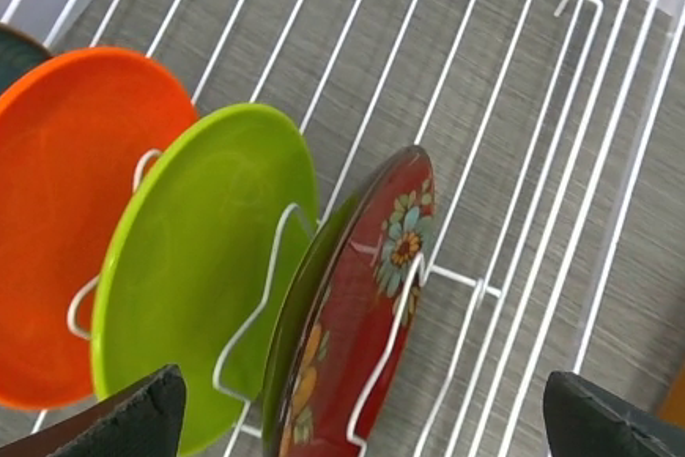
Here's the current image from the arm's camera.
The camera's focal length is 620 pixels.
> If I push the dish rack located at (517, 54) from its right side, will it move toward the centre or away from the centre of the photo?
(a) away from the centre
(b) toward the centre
(b) toward the centre
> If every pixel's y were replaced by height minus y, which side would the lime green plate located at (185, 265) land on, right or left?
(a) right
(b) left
(b) left
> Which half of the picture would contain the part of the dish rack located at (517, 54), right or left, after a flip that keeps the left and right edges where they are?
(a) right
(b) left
(a) right
